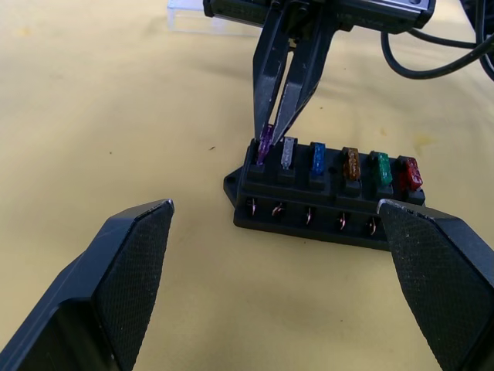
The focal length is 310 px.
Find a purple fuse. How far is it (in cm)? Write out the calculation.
Position in the image: (266, 137)
Edge pixels: (259, 164), (269, 125)
Span in pixels = sqrt((269 - 259)**2 + (164 - 125)**2) = 40 px
Actual span ~ 2.0 cm
Depth = focal length * actual span / span in pixels = 310 * 2.0 / 40 = 15.5 cm
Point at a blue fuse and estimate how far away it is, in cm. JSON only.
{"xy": [319, 148], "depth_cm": 15.7}
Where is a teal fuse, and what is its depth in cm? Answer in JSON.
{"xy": [383, 169], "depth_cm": 15.4}
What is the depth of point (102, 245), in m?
0.067
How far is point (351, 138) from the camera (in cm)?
21.6
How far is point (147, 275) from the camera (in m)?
0.080
